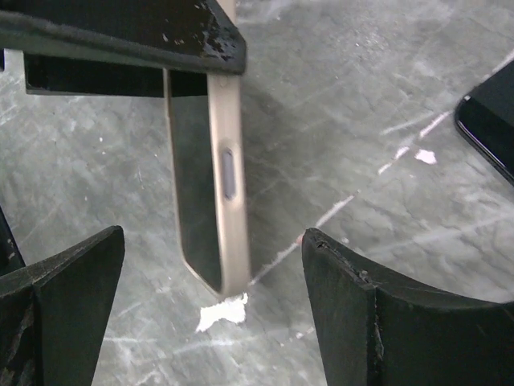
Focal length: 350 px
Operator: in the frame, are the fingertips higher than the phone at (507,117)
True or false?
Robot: false
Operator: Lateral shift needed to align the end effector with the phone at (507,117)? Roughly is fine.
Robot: 123 millimetres right
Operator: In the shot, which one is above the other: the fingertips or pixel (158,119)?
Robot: pixel (158,119)
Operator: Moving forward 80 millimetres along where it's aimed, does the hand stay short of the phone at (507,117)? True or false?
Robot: false
